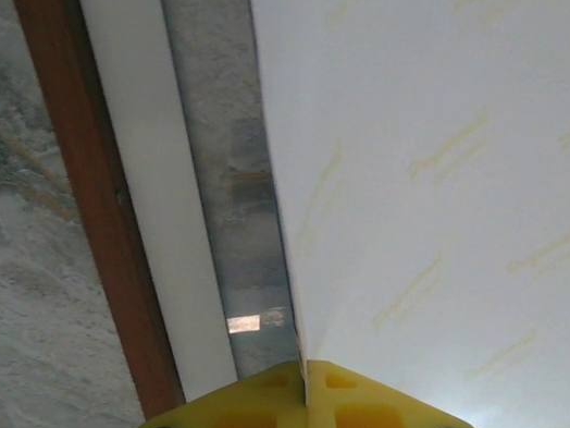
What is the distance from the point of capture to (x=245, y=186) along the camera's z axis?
0.159m

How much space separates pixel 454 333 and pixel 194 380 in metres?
0.114

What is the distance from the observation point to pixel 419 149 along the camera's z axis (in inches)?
5.53

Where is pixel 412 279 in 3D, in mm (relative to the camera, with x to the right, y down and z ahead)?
(47, 24, 154)

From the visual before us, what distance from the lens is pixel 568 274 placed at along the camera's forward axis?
154 mm

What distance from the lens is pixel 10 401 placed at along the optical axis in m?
0.204

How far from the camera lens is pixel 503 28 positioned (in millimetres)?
131

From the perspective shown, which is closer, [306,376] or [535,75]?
[306,376]

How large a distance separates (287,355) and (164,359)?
0.051m

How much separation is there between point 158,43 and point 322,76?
0.056 meters

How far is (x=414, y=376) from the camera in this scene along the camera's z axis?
0.166 metres

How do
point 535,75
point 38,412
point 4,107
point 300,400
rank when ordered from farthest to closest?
point 38,412, point 4,107, point 535,75, point 300,400

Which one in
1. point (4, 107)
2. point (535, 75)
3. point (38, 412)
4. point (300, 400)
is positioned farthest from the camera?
point (38, 412)

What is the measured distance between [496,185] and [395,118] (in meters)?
0.043

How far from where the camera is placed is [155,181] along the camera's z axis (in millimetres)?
161

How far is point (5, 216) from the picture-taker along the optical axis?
171 millimetres

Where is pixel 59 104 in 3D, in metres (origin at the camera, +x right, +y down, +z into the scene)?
(-0.074, -0.036, 0.142)

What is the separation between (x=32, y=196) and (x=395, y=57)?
0.468 feet

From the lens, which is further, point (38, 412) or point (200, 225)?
point (38, 412)

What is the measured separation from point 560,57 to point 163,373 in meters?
0.184

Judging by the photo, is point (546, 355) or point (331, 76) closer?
point (331, 76)

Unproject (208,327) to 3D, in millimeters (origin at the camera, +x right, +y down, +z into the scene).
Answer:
(-32, 48, 181)

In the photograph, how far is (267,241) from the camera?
16.5 centimetres
